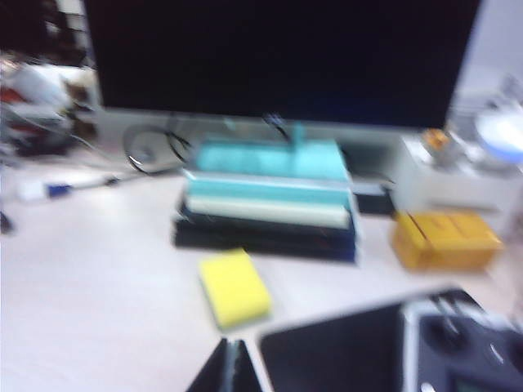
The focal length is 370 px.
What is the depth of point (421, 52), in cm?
51.6
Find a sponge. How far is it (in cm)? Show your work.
Position in the image: (239, 296)
Opposite edges: (207, 296), (259, 277)
Span in pixels = √((259 - 207)² + (296 - 277)²) = 55 px
Actual span ≈ 7.3 cm
Depth = focal length · actual span / span in pixels = 370 · 7.3 / 55 = 49.1 cm
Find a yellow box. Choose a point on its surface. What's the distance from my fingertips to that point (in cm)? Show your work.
Where the fingertips would meet: at (232, 345), depth ≈ 9.5 cm
Yellow box: at (429, 240), depth ≈ 54.7 cm
Ahead = object depth - fingertip depth = 54.7 - 9.5 = 45.2 cm
Right of the fingertips ≈ 24.5 cm
Down from the fingertips ≈ 2.6 cm
Distance = √(ahead² + right² + down²) = √(45.2² + 24.5² + 2.6²) = 51.5 cm
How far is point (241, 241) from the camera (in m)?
0.58
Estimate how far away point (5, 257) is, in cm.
55.3
